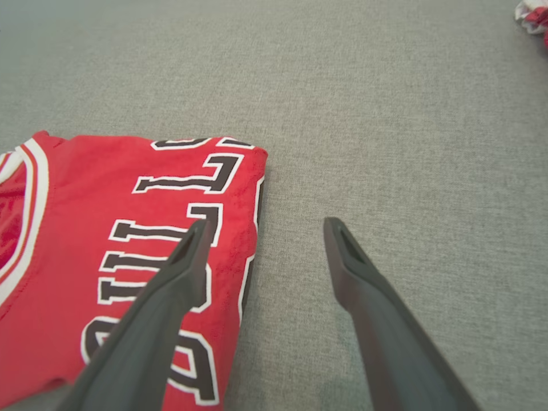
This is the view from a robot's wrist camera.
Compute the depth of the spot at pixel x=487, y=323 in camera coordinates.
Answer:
About 14.0 centimetres
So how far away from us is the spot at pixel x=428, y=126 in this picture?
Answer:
About 19.2 centimetres
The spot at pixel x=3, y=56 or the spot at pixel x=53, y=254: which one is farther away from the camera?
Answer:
The spot at pixel x=3, y=56
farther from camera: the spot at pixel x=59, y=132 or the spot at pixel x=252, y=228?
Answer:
The spot at pixel x=59, y=132
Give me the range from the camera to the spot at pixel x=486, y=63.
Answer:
About 21.4 centimetres
